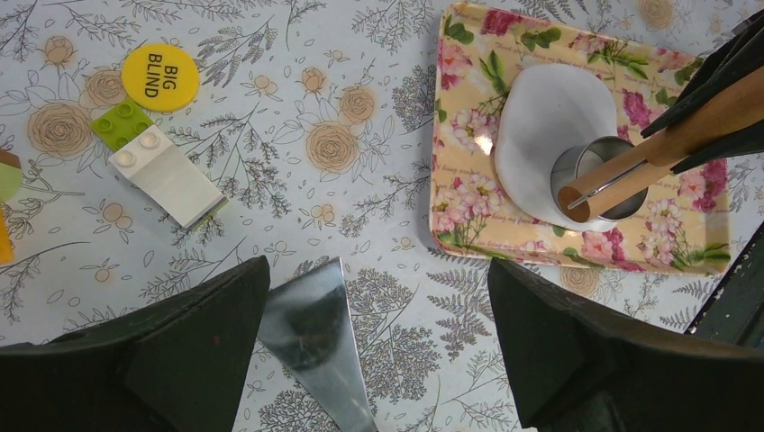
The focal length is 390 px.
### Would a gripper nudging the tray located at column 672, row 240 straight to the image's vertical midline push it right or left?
Left.

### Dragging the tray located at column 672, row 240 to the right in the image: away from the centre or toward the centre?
Away from the centre.

